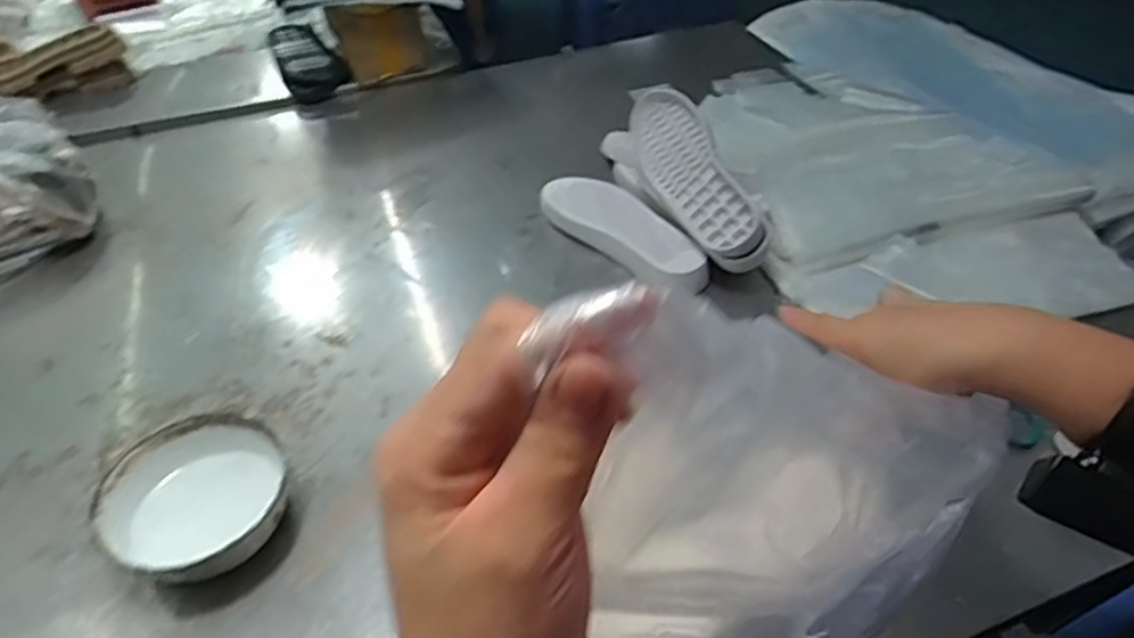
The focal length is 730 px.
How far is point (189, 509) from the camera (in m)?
0.596
